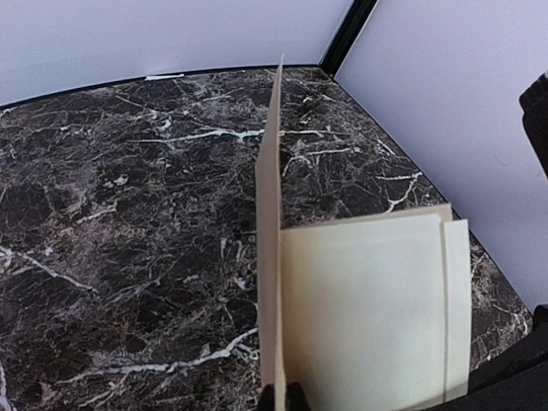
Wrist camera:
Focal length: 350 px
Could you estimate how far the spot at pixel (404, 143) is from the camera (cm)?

64.8

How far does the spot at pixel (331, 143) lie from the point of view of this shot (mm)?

511

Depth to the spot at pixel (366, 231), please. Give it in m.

0.086

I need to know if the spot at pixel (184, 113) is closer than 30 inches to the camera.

yes

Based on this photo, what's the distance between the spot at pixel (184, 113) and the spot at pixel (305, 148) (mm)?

171

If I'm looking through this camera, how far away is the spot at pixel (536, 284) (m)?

0.484

